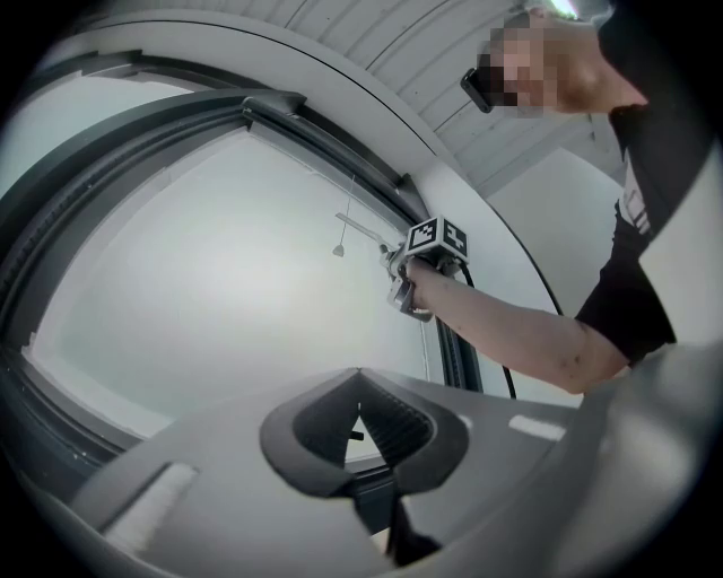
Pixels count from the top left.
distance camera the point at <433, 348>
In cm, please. 44.6 cm
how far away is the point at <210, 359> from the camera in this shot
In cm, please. 16.2 cm
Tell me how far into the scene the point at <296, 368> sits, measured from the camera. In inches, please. 9.0 in
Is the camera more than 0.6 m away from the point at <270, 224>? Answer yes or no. no
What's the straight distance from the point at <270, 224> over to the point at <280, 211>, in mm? 52 mm
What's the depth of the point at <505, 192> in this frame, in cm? 48.5 cm
